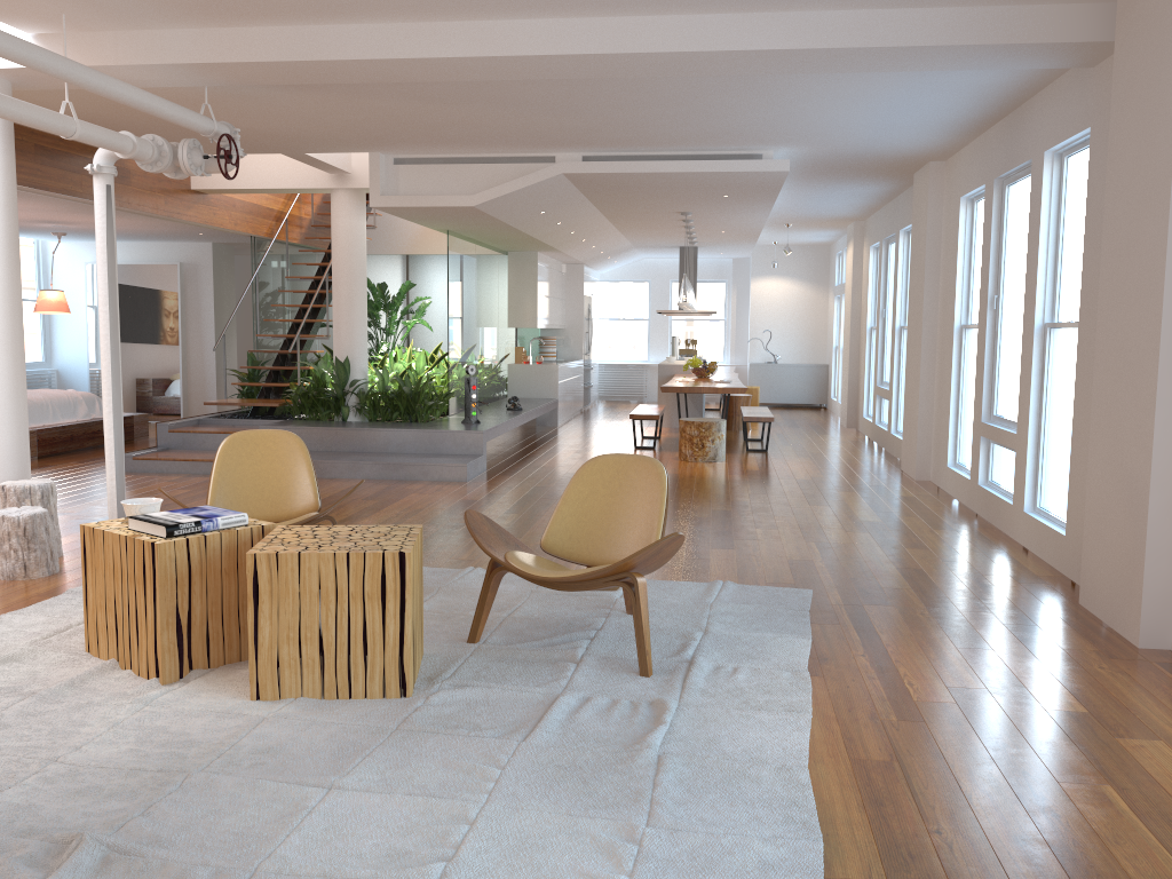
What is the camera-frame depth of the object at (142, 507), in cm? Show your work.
Opposite edges: (121, 504), (163, 499)
Actual size parallel to the image plane ≈ 16.3 cm
Size in the image = √((163 − 121)² + (504 − 499)²) = 42 px
Focal length ≈ 1010 px
Depth = focal length × actual size ÷ size in the image = 1010 × 16.3 ÷ 42 = 392.0 cm
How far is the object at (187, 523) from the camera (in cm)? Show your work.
Opposite edges: (130, 529), (246, 514)
Actual size parallel to the image plane ≈ 44.1 cm
Size in the image = √((246 − 130)² + (529 − 514)²) = 117 px
Depth = focal length × actual size ÷ size in the image = 1010 × 44.1 ÷ 117 = 380.7 cm
